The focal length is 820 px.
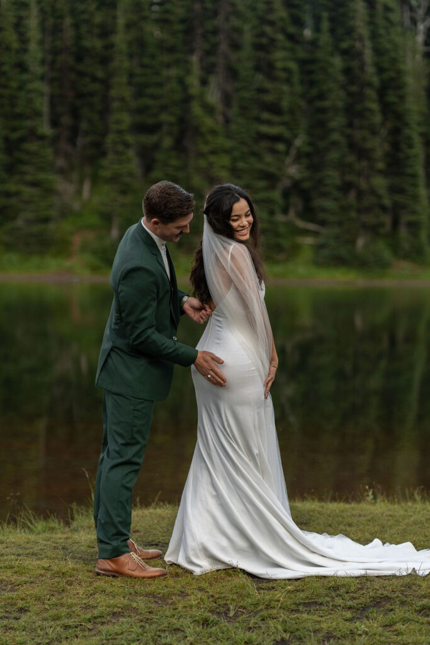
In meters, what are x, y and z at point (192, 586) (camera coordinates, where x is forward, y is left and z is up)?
(4.09, 0.11, -1.31)

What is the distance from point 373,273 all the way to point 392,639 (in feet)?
131

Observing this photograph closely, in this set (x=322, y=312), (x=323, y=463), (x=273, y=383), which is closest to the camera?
(x=323, y=463)

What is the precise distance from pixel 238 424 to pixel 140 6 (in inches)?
1902

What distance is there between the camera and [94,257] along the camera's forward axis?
1554 inches

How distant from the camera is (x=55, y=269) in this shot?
3916cm

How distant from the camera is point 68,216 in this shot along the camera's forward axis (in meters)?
43.1

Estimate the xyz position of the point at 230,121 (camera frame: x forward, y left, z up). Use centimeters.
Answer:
(4928, -94, 1206)

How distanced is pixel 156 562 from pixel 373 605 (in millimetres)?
1292

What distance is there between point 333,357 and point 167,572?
557 inches

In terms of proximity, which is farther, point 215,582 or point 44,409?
point 44,409

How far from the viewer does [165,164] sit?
44.5 meters

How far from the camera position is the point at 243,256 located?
4473 millimetres

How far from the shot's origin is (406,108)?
47.9 metres

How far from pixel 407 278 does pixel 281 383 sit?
28.8 m

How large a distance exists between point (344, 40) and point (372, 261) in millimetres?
15895

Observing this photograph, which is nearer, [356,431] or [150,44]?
[356,431]

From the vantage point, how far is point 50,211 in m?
41.4

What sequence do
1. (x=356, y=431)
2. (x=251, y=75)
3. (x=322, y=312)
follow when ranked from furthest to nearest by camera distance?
(x=251, y=75) > (x=322, y=312) > (x=356, y=431)

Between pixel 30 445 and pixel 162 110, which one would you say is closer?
pixel 30 445

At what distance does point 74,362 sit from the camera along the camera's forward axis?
1684 centimetres

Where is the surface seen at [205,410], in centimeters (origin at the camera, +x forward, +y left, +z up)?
(457, 5, -49)

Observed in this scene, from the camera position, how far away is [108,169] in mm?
42438
